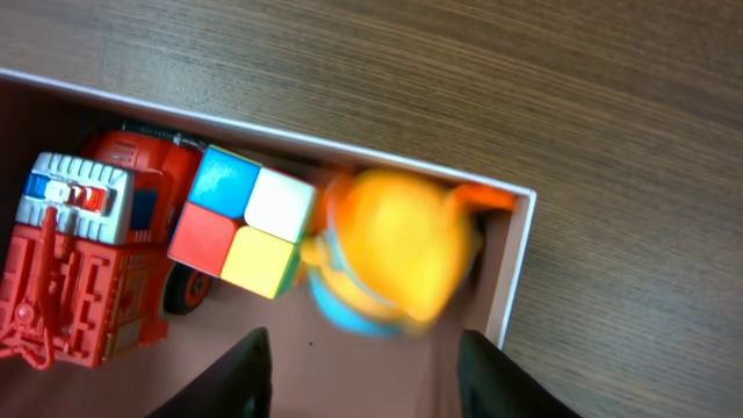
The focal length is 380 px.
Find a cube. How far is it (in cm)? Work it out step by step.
Pixel: (276, 210)
Opposite edges: (268, 233), (290, 177)
Size in the image = √((290 − 268)² + (233 − 177)²) = 60 px
Real size ≈ 2.4 cm
Distance from the camera = focal length × real size ÷ size in the image = 380 × 2.4 ÷ 60 = 15.2 cm
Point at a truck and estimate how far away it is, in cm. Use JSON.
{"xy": [94, 286], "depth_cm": 13.5}
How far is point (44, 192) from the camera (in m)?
0.132
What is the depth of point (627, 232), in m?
0.195
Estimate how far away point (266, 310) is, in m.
0.203
